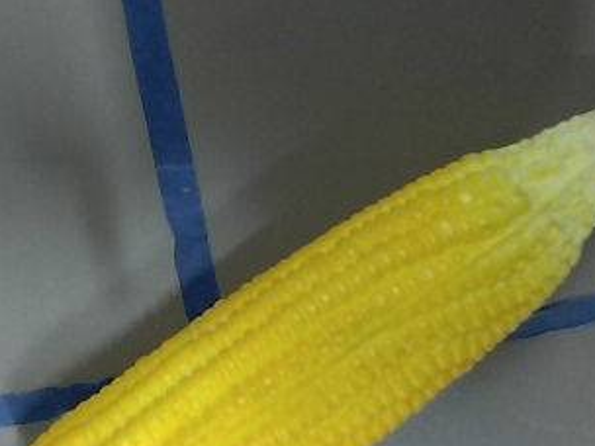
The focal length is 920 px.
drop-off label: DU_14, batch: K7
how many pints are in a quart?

2 pints

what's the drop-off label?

the drop-off label is DU_14.

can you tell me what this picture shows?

it's a close-up of a yellow ear of corn lying across a grey surface marked with strips of blue tape.

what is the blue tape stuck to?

the blue tape is on the grey surface.

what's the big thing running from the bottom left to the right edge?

that's an ear of corn with its husk off.

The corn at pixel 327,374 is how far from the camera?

From where the picture was taken, the corn at pixel 327,374 is about 8.2 inches away.

